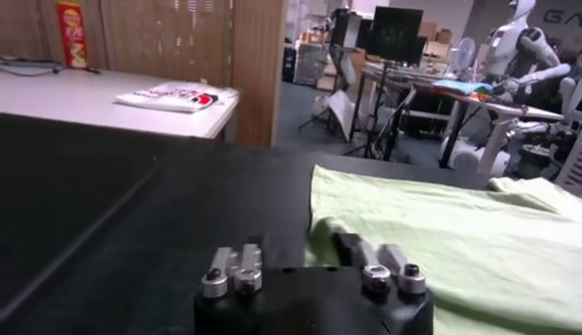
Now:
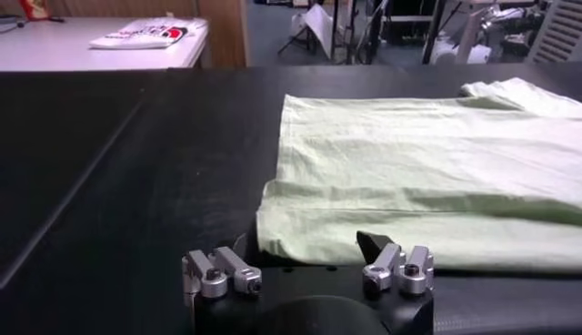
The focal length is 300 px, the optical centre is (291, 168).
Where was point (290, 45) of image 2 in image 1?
[311, 122]
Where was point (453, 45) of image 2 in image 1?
[475, 148]
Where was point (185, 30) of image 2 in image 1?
[215, 98]
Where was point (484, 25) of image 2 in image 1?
[508, 134]
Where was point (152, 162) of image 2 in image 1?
[138, 268]
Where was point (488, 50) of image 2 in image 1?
[508, 156]
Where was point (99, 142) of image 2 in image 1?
[80, 223]
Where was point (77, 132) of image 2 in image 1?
[58, 204]
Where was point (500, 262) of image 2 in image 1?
out of view
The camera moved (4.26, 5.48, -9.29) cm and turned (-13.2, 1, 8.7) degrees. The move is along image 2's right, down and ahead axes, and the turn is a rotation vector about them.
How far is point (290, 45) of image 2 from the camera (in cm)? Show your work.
Same point in image 1: (311, 122)
Lens distortion: small
Without the rotation = (311, 122) rotated by (13.2, -1, -8.7) degrees = (294, 45)
Shift in x = 294 - 290 = 4 px, too small to triangulate
Depth by eye ≈ 364.9 cm
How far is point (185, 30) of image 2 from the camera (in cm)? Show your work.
Same point in image 1: (215, 98)
Lens distortion: small
Without the rotation = (215, 98) rotated by (13.2, -1, -8.7) degrees = (187, 34)
Shift in y = 34 - 30 = 4 px, too small to triangulate
Depth by eye ≈ 88.5 cm
